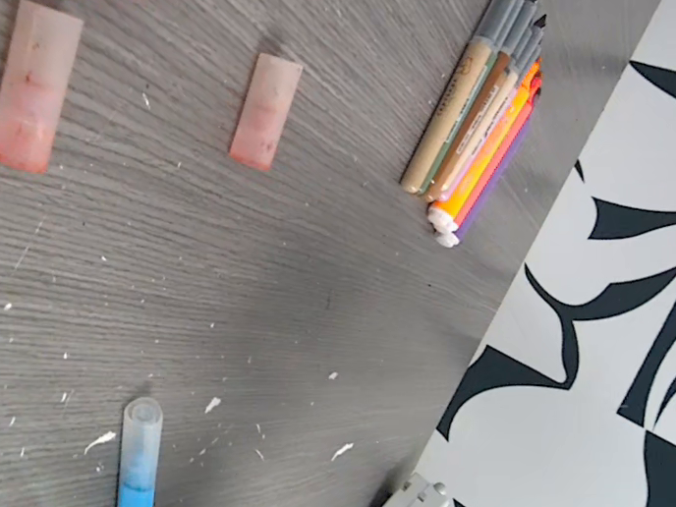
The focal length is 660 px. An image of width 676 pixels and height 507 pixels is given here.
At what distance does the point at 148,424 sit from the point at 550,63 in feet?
1.366

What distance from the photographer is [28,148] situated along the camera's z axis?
0.142 metres

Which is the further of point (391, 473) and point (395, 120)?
point (391, 473)

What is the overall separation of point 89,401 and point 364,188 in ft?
0.607

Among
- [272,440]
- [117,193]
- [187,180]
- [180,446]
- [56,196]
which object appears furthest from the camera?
[272,440]

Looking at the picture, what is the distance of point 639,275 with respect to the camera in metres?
0.828

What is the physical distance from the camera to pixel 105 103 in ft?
0.586

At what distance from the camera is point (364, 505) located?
67.7cm

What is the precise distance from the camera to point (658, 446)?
799 millimetres

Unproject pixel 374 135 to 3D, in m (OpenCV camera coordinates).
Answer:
(0.014, -0.054, 0.342)

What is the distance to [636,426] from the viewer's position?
80.7 cm

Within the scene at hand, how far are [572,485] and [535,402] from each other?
0.277 ft

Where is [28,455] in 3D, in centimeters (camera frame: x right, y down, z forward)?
(-10.5, 6.6, 20.9)

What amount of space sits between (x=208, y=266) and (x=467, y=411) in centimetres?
65.1

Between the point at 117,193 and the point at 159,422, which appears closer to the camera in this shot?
the point at 117,193

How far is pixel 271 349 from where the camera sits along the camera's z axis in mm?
345

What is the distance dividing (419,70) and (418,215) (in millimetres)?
113

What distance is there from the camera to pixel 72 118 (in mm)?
169

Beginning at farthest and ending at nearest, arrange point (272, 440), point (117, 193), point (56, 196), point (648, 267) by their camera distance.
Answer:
point (648, 267)
point (272, 440)
point (117, 193)
point (56, 196)

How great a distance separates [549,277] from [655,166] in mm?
147

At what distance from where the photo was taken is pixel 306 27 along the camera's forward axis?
0.252 meters

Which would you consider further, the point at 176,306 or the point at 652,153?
the point at 652,153

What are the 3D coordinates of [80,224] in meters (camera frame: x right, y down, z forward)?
(-0.077, -0.008, 0.188)
